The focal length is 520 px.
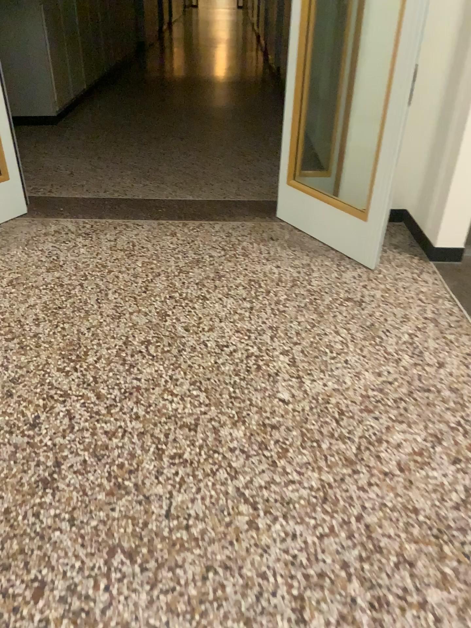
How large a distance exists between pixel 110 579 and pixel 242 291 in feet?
5.26

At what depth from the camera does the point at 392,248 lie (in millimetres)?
3252

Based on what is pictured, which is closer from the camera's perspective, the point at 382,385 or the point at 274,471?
the point at 274,471

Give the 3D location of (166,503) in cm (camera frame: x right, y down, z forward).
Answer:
(-22, 63, 167)

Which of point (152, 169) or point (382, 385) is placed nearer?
point (382, 385)

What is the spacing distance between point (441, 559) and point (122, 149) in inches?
173

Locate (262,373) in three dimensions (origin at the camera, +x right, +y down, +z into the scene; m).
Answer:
(0.12, 0.28, 2.21)

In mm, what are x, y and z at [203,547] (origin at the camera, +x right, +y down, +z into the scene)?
(-92, 711, 1544)

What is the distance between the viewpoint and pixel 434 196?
302 centimetres

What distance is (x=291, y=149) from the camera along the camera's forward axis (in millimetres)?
3320

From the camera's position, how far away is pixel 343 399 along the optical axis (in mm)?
2086

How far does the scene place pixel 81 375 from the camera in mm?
2172

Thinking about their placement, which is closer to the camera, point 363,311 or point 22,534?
point 22,534

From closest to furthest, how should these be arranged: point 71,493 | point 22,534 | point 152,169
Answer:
point 22,534
point 71,493
point 152,169

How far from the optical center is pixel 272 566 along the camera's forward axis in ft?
4.90

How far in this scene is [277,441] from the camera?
6.22ft

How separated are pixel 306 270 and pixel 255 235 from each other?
0.54 m

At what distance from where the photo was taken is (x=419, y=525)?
161 centimetres

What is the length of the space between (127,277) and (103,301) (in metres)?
0.27

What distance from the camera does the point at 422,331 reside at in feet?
8.16

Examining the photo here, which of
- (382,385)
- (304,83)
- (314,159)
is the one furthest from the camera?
(314,159)

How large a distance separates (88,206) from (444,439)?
2.82 meters

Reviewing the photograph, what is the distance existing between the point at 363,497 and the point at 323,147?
2.60 meters
